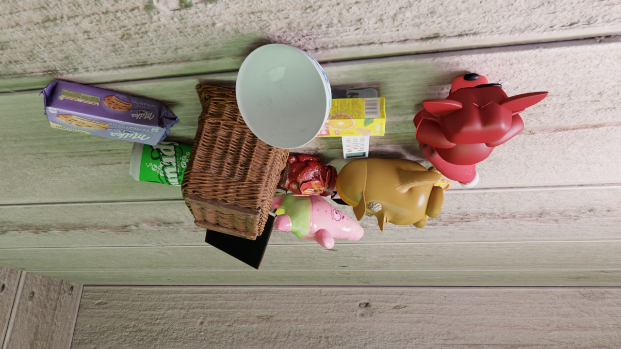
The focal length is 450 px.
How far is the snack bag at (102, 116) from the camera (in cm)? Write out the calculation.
Edge pixels: (41, 93), (179, 119)
Real size parallel to the image plane ≈ 23.7 cm
Size in the image = √((179 − 41)² + (119 − 93)²) = 140 px
Distance = focal length × real size ÷ size in the image = 450 × 23.7 ÷ 140 = 76.2 cm
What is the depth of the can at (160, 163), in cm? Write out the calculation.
Edge pixels: (130, 162), (188, 162)
Real size parallel to the image plane ≈ 11.7 cm
Size in the image = 188 − 130 = 58 px
Distance = focal length × real size ÷ size in the image = 450 × 11.7 ÷ 58 = 90.8 cm
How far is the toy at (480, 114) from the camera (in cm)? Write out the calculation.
Edge pixels: (451, 163), (547, 91)
Real size parallel to the image plane ≈ 17.8 cm
Size in the image = √((547 − 451)² + (163 − 91)²) = 120 px
Distance = focal length × real size ÷ size in the image = 450 × 17.8 ÷ 120 = 66.8 cm
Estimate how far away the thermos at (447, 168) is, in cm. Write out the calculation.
Edge pixels: (422, 153), (479, 177)
Real size parallel to the image plane ≈ 11.9 cm
Size in the image = √((479 − 422)² + (177 − 153)²) = 62 px
Distance = focal length × real size ÷ size in the image = 450 × 11.9 ÷ 62 = 86.4 cm
